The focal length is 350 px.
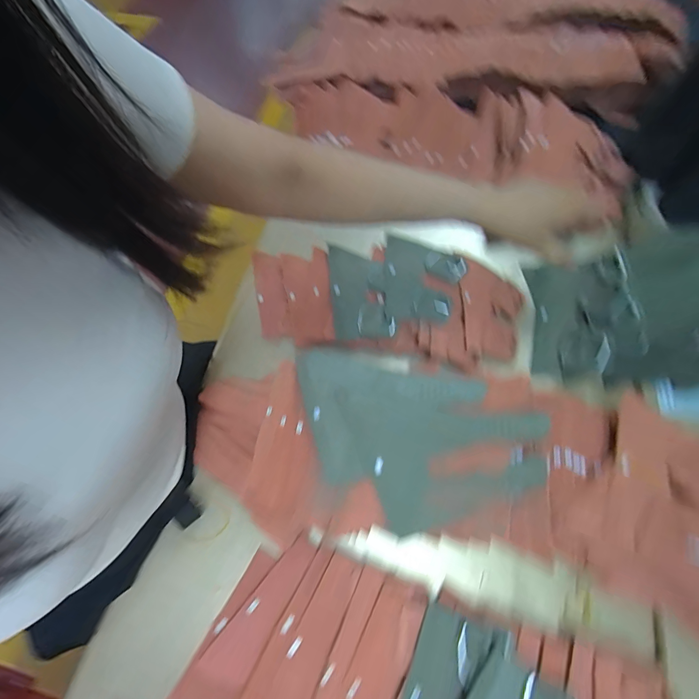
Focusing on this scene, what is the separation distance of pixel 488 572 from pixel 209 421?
0.338 metres

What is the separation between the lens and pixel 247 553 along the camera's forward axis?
379 millimetres

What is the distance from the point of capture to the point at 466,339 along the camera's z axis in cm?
43.3

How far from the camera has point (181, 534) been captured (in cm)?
38.6

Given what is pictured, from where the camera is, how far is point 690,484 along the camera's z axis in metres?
0.300

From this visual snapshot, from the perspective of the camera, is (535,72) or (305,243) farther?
(535,72)

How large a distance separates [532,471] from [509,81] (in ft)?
1.753

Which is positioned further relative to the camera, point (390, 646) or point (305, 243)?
point (305, 243)

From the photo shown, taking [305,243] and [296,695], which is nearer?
[296,695]

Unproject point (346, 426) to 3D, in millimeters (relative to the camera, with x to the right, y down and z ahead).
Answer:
(-3, 79, 363)

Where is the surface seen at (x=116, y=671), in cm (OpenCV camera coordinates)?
(-22.3, 30.7, 33.7)

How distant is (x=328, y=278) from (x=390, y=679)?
1.402 ft

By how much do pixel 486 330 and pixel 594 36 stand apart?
535mm

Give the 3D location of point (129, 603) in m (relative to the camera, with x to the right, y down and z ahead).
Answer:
(-0.225, 0.260, 0.361)

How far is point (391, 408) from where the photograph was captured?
14.02 inches

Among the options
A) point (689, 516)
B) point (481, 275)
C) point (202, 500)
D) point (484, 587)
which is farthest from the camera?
point (481, 275)

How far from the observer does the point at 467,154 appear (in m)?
0.536

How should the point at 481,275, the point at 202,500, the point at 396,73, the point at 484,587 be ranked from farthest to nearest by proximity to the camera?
the point at 396,73
the point at 481,275
the point at 202,500
the point at 484,587

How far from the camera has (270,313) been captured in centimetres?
48.7

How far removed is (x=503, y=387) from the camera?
39.2 cm

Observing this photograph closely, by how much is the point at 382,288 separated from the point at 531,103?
36.0 centimetres

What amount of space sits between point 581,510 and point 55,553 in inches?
15.50

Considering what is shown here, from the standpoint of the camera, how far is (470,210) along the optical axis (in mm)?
372
